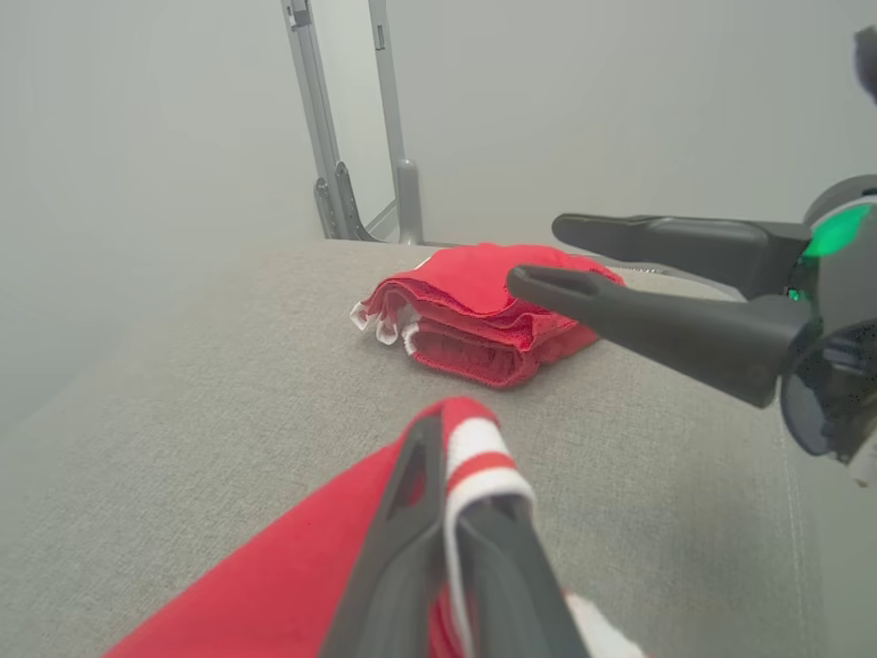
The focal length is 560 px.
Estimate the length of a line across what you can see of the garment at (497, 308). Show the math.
Actual size ≈ 13.7 cm
Edge pixels: (393, 275), (593, 339)
Apparent size = √((593 − 393)² + (339 − 275)²) = 210 px
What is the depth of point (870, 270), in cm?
13.6
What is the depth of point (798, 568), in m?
0.27
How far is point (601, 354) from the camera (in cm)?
37.5
